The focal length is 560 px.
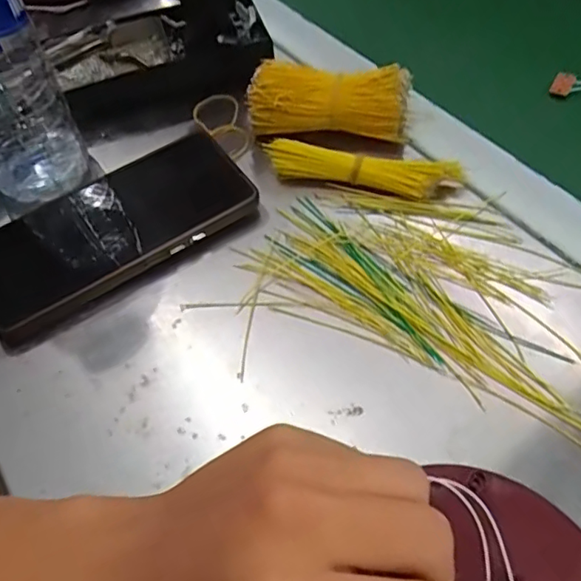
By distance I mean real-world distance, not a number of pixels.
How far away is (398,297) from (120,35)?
0.304 metres

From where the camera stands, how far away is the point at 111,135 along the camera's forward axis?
41.6cm

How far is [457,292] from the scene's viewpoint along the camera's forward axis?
299 millimetres

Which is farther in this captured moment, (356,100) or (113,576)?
(356,100)

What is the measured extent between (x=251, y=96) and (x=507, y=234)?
17.7 centimetres

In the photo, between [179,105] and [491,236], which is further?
[179,105]

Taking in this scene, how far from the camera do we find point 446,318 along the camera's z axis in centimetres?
29.0

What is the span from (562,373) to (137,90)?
328 millimetres

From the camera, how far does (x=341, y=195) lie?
0.340 m

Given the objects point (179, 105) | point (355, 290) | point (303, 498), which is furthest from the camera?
point (179, 105)

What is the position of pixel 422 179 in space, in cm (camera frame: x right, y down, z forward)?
(7.7, -6.5, 33.0)

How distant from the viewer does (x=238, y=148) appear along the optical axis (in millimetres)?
376

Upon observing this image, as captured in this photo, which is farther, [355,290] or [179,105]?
[179,105]

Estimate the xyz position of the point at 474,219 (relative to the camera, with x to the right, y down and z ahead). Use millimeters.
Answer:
(107, -41, 326)

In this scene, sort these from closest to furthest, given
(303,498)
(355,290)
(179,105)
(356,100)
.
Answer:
(303,498), (355,290), (356,100), (179,105)

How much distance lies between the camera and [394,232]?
1.062 ft

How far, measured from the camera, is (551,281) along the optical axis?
298mm

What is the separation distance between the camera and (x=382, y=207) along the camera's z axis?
33.4cm

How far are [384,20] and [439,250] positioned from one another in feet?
2.070

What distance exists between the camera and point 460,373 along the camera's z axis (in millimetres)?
271

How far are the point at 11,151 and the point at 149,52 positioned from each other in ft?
0.446

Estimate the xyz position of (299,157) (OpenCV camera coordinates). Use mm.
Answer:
(5, -81, 345)

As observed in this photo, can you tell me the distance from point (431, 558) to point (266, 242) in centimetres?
20.1
